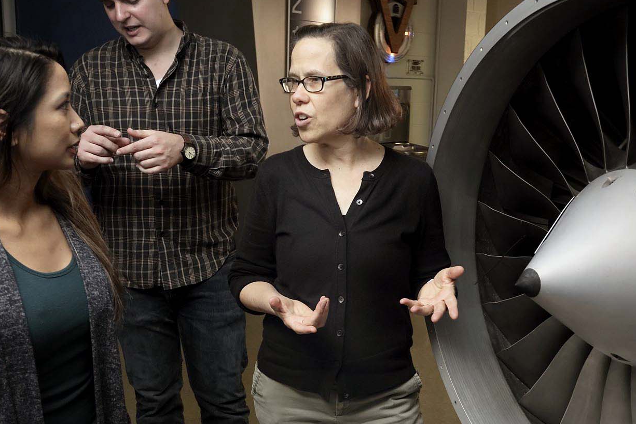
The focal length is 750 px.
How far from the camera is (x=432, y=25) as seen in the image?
8266 millimetres

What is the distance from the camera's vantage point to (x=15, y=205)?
53.7 inches

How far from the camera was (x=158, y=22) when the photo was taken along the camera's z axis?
2166 mm

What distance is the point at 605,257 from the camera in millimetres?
1307

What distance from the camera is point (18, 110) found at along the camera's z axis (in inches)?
51.8

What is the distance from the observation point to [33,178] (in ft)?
4.58

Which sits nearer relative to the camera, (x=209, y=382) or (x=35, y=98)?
(x=35, y=98)

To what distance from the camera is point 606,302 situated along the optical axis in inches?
51.6

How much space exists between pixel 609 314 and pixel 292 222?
675 millimetres

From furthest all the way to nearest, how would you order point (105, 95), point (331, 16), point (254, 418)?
1. point (331, 16)
2. point (254, 418)
3. point (105, 95)

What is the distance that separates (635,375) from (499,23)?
2.46ft

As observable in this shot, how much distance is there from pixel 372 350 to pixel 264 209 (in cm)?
39

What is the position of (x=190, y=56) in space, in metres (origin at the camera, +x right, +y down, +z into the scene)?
(-0.37, -0.45, 2.24)

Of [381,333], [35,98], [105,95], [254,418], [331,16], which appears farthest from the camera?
[331,16]

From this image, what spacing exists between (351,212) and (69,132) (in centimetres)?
57

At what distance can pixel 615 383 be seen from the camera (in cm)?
149

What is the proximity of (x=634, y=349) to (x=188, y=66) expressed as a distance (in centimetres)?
146

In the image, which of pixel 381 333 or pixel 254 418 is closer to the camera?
pixel 381 333

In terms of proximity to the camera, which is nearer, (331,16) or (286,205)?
(286,205)

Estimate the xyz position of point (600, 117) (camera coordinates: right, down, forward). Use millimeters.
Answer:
(597, -200, 1556)

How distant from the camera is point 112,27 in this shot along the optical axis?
4704mm

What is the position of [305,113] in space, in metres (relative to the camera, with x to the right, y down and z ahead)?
(-0.02, -0.20, 1.57)

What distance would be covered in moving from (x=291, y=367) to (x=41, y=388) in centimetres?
50
